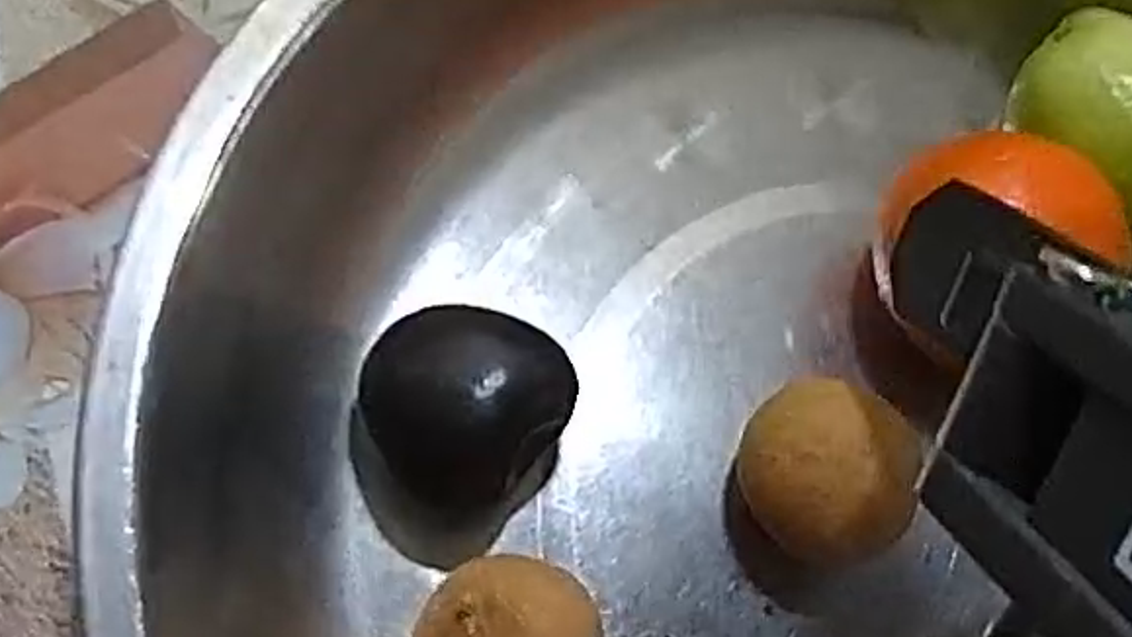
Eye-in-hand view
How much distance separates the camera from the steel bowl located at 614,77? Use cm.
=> The depth is 19.0 centimetres.
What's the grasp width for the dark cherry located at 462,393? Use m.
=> Maybe 0.027 metres.
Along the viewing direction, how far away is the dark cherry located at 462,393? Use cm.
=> The depth is 15.2 centimetres.
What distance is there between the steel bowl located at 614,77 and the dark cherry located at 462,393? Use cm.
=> Roughly 6.6 centimetres.
